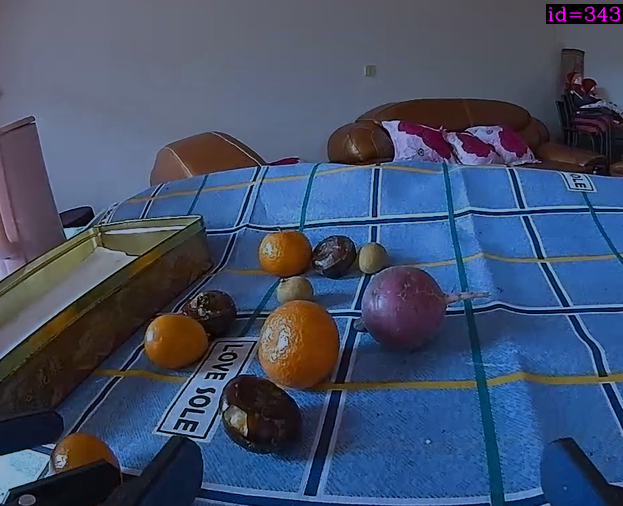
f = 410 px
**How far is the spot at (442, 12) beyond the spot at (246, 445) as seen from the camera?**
107.4 in

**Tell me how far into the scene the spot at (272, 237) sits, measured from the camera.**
14.2 in

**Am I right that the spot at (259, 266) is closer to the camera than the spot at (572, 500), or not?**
no

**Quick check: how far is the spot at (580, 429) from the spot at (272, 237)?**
11.0 in

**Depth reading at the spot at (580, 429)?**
6.1 in

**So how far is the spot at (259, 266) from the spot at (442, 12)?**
134.0 in

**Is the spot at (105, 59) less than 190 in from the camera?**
yes

